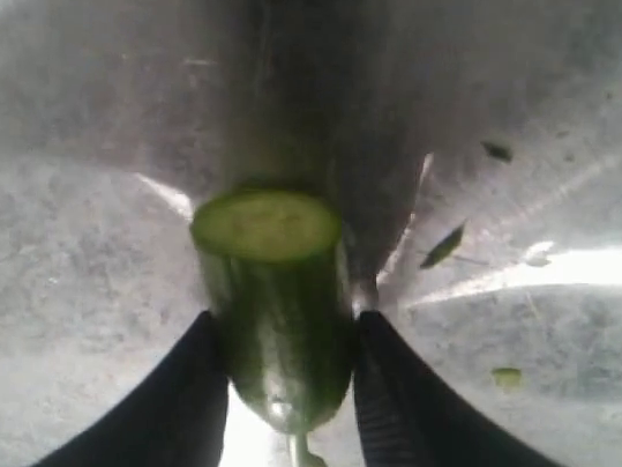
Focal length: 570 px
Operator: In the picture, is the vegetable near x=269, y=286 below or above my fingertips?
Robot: above
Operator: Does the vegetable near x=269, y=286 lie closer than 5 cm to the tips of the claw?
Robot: yes
